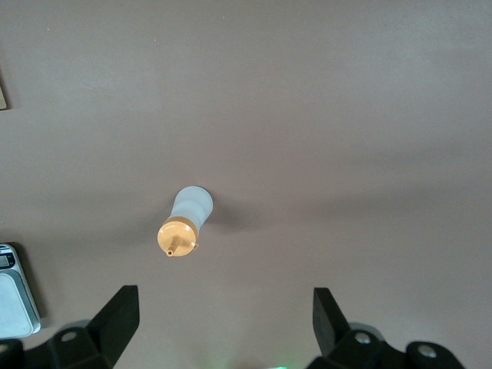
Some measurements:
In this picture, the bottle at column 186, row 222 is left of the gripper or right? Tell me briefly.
I'm going with left.
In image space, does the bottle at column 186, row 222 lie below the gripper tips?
No.
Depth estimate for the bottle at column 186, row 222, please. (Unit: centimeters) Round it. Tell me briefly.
Roughly 41 cm from the viewpoint.
